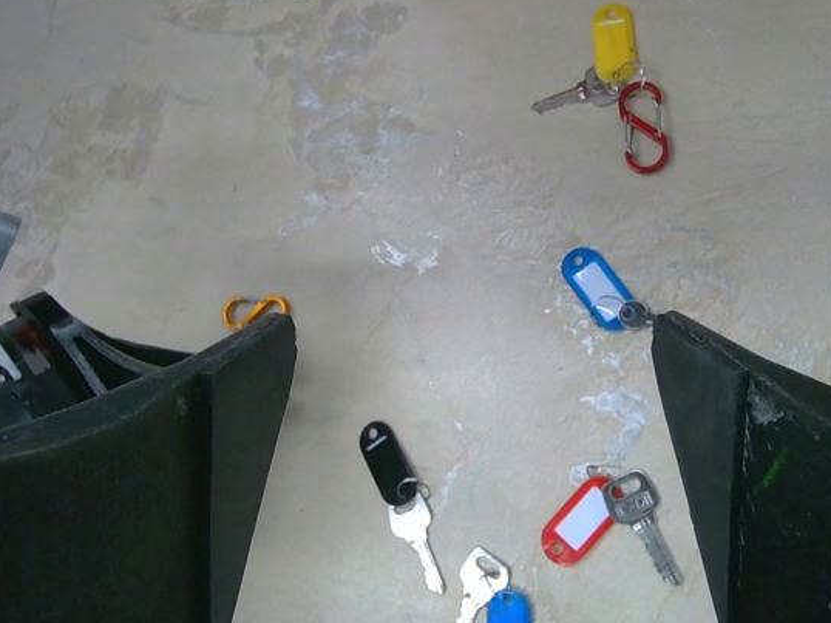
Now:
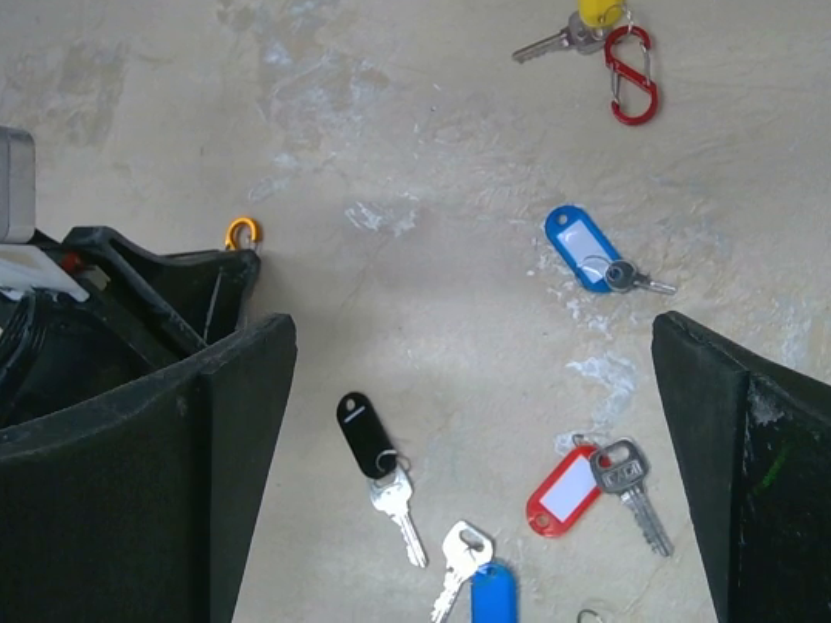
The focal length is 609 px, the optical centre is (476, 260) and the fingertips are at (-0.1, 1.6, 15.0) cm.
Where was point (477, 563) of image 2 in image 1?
[493, 590]
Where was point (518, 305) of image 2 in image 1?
[535, 341]
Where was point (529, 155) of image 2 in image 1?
[547, 199]
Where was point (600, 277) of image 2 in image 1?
[613, 316]
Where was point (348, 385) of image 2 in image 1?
[371, 415]
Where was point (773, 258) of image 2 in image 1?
[776, 301]
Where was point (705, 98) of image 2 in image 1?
[712, 150]
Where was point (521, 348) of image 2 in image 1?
[537, 382]
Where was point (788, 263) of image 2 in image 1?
[791, 306]
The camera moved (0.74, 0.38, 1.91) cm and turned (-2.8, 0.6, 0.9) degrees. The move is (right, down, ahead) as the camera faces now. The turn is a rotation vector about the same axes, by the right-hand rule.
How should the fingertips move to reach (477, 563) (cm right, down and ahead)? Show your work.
Match in image 1: (493, 590)
Lens distortion: small
Corrected for the turn = (493, 590) rotated by (2.8, -0.6, -0.9) degrees = (491, 552)
Shift in x = 491 - 477 = 14 px
Pixels from centre = 491 - 476 = 15 px
Depth = (focal length × move right - pixels from centre × move ahead) / shift = (609 × 0.74 - 15 × 1.91) / 14 = (450.66 - 28.65) / 14 = 422.01 / 14 = 30.1 cm
Right of the camera = (x - centre x) × depth / focal length = (477 - 476) × 30.1 / 609 = 0.0 cm
Down from the camera = (y - centre y) × depth / focal length = (563 - 260) × 30.1 / 609 = 15.0 cm
From the fingertips = (right, down, depth) - fingertips = (0.0, 15.0, 30.1) - (-0.1, 1.6, 15.0) = (0.1, 13.4, 15.1) cm
Between the fingers? no
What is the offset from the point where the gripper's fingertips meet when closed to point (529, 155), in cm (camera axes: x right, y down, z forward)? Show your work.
Match in image 1: (547, 199)
Lens distortion: small
Corrected for the turn = (547, 199) rotated by (2.8, -0.6, -0.9) degrees = (540, 168)
Shift in y = 168 - 155 = 13 px
Pixels from centre = 168 - 260 = -92 px
Depth = (focal length × move down - pixels from centre × move ahead) / shift = (609 × 0.38 - (-92) × 1.91) / 13 = (231.42 - (-175.72)) / 13 = 407.14 / 13 = 31.3 cm
Right of the camera = (x - centre x) × depth / focal length = (529 - 476) × 31.3 / 609 = 2.7 cm
Down from the camera = (y - centre y) × depth / focal length = (155 - 260) × 31.3 / 609 = -5.4 cm
From the fingertips = (right, down, depth) - fingertips = (2.7, -5.4, 31.3) - (-0.1, 1.6, 15.0) = (2.8, -7.0, 16.3) cm
Between the fingers? no
